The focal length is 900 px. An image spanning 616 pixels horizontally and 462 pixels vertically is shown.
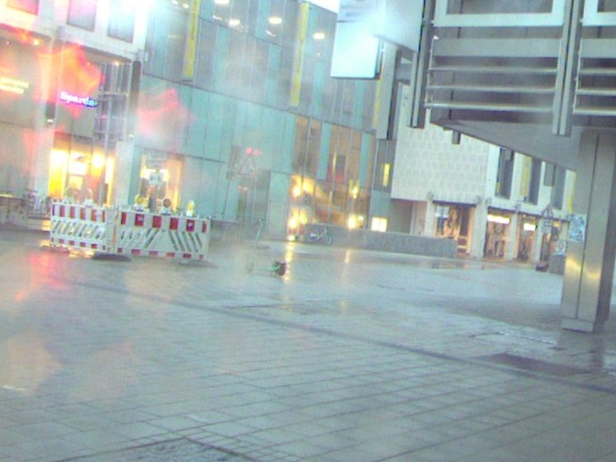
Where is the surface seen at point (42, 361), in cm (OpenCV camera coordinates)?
(-211, 104, 788)

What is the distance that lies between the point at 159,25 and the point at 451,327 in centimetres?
5171

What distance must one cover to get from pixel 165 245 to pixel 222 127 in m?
2.84

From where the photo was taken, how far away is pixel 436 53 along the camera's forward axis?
546 inches

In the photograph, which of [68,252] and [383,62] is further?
[68,252]

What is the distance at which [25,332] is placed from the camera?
30.9 ft

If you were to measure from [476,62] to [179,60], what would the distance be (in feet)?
164

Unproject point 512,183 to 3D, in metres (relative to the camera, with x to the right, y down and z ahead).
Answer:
(17.77, -3.98, 76.66)

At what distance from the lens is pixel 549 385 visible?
8758 mm

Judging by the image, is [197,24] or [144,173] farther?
[197,24]

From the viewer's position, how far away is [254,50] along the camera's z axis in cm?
6723

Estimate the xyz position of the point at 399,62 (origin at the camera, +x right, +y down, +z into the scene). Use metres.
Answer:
(1.70, -2.95, 16.44)

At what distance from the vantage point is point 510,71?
13066 mm

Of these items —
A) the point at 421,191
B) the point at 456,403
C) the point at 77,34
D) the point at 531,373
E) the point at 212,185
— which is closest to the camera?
the point at 456,403

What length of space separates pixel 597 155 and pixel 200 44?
5289 cm

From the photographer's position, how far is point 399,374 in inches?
339

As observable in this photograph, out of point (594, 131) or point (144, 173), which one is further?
point (144, 173)

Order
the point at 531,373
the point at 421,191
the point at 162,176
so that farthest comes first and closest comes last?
the point at 421,191 → the point at 162,176 → the point at 531,373

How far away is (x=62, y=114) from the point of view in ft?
188

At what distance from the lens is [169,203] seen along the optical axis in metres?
20.8

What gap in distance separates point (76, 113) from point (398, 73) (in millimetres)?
44076

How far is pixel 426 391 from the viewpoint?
25.5ft

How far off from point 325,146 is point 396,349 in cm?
6386
